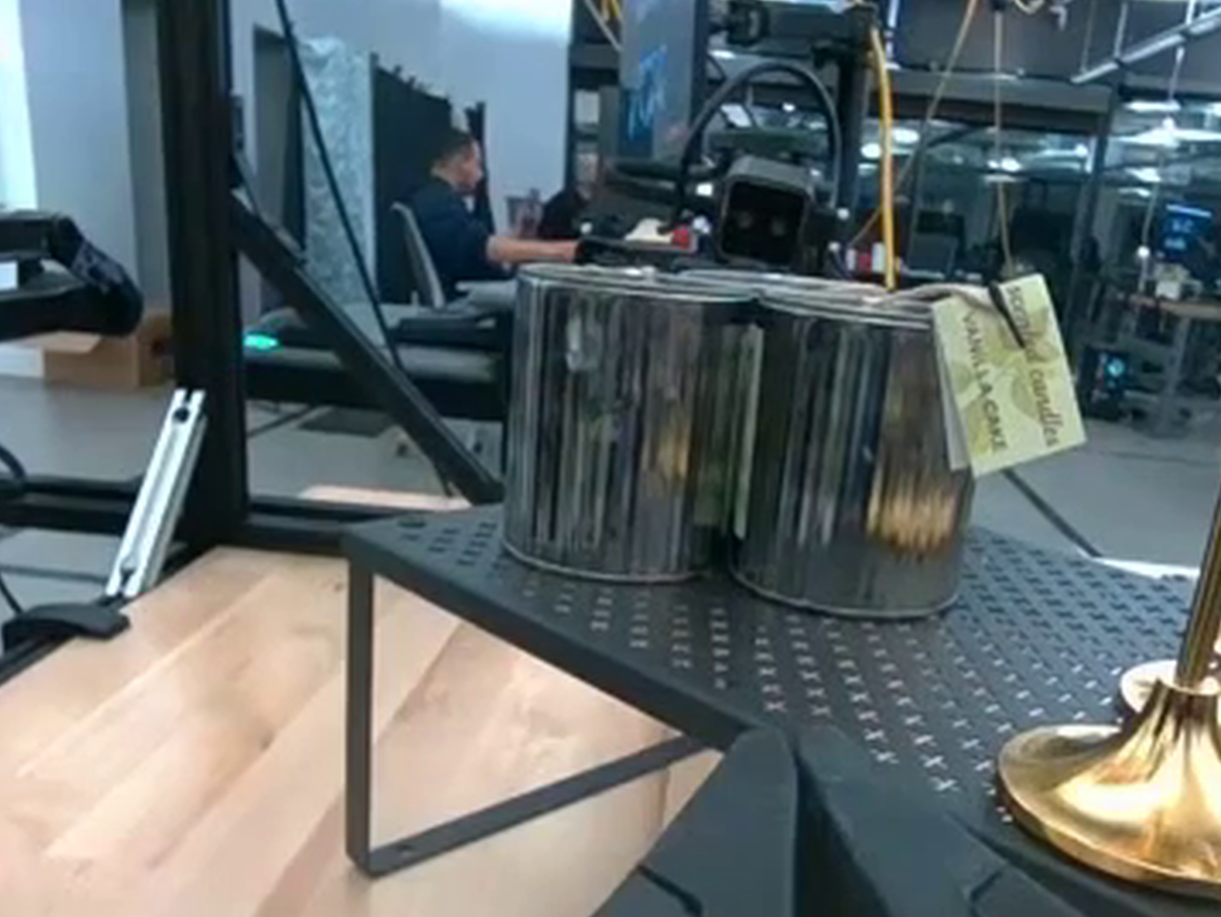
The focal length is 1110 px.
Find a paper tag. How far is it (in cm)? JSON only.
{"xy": [1010, 378], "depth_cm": 31.3}
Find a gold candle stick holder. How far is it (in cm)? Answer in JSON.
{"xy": [1167, 816], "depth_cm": 20.9}
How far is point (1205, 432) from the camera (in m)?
5.256
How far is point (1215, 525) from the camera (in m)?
0.217
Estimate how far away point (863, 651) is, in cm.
31.2
